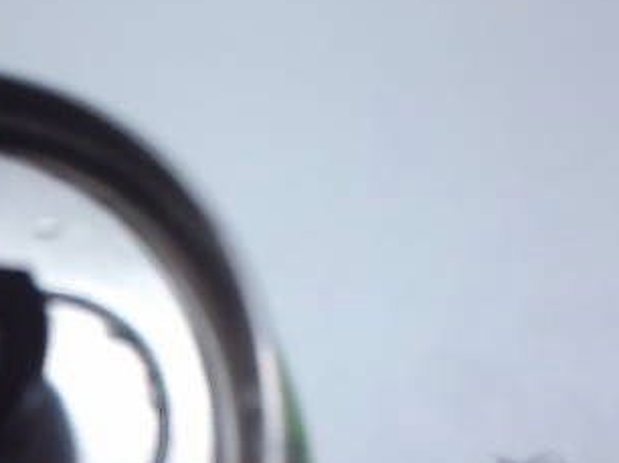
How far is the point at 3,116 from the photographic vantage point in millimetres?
253

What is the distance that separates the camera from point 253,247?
0.746 ft

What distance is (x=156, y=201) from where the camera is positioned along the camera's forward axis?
0.772 ft

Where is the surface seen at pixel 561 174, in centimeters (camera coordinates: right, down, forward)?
(6.4, -1.5, 24.2)

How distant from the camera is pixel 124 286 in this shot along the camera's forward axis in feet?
0.72

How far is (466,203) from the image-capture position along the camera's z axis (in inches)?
9.31

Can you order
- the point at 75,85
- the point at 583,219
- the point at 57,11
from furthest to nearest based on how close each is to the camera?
the point at 57,11
the point at 75,85
the point at 583,219

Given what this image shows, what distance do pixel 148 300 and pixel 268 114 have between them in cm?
6.7

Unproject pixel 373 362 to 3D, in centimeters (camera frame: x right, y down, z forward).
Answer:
(1.4, 2.9, 20.9)

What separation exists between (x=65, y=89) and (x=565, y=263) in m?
0.14

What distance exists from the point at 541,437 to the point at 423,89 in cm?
10.2

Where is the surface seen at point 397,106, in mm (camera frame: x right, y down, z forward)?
(24, -35, 257)

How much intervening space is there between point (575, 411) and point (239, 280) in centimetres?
7.8

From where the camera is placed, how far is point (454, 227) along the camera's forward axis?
23.2cm

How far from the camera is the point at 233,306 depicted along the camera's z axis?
217 millimetres

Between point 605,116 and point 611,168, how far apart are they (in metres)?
0.02

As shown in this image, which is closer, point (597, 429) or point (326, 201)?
point (597, 429)

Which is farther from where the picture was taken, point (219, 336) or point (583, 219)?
point (583, 219)

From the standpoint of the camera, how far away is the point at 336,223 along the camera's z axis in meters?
0.23

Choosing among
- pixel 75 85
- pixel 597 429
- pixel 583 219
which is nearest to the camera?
pixel 597 429

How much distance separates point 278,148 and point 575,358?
0.09 metres

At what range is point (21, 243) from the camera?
228mm

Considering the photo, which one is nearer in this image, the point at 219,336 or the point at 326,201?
the point at 219,336
